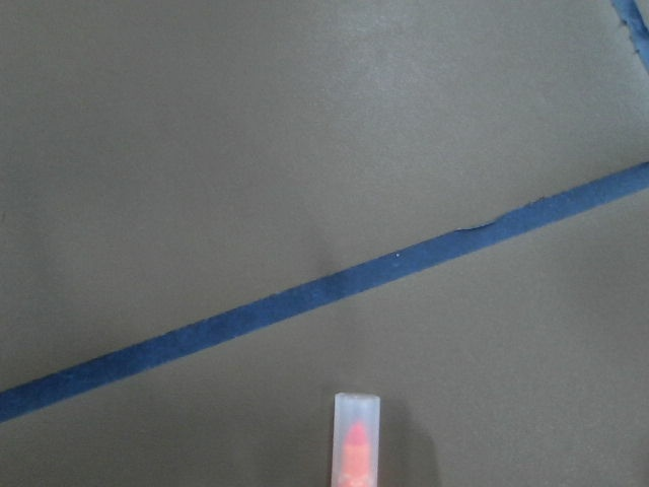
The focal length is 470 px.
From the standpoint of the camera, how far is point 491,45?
0.644 ft

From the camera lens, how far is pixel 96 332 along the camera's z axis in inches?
6.67

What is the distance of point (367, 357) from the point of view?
173mm

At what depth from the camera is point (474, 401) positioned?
0.172 m

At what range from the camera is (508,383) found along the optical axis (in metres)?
0.174

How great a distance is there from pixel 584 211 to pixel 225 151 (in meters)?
0.143

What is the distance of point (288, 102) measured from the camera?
18.8 centimetres

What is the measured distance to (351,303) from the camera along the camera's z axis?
6.92 inches

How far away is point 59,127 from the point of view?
0.181 m

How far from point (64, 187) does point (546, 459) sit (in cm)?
20.4

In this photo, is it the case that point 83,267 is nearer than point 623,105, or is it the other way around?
point 83,267

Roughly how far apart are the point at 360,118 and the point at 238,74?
0.052 m

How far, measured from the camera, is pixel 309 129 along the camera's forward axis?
0.611 ft

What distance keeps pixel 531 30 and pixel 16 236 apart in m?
0.220

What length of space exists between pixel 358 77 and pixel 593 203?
0.106 m

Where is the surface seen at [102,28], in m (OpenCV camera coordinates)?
(-0.089, -0.087, 0.189)

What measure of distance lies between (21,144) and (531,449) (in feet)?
0.726

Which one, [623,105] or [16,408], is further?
[623,105]

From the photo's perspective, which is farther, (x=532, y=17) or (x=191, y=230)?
(x=532, y=17)

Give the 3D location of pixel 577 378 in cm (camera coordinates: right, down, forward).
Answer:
(9.4, 4.9, 17.5)

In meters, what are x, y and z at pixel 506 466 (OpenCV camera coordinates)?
(0.065, 0.079, 0.169)
